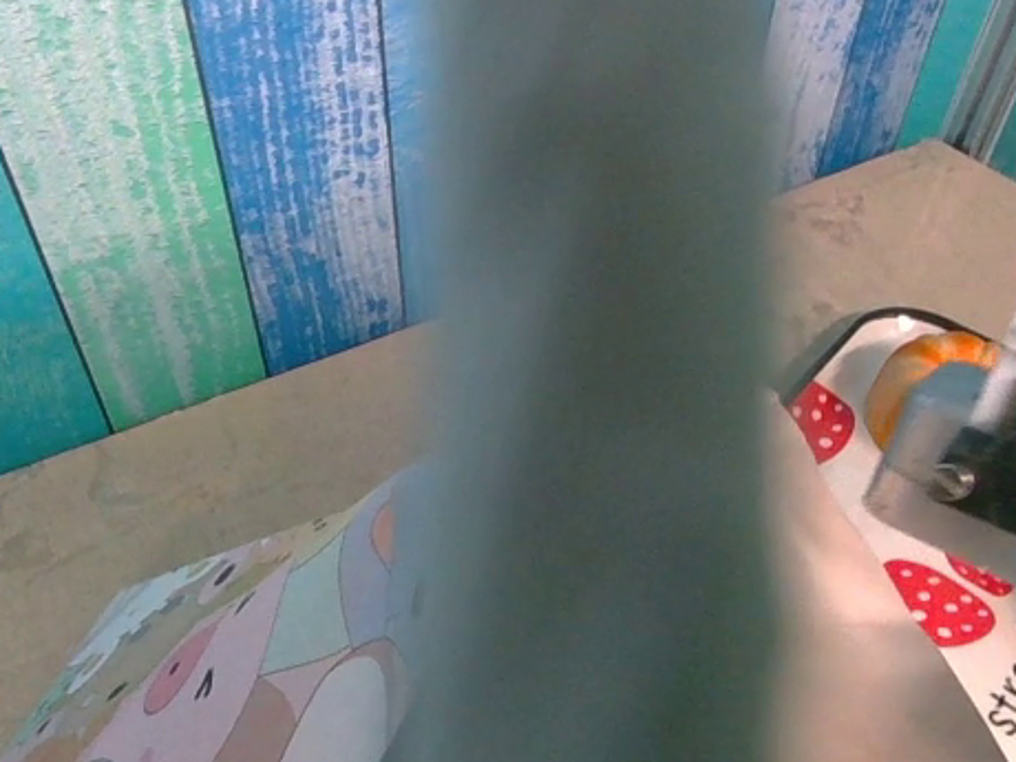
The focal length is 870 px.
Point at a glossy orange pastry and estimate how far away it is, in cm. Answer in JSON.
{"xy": [926, 347], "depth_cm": 47.5}
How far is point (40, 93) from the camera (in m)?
0.381
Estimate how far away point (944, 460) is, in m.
0.126
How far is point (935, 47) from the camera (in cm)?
70.0
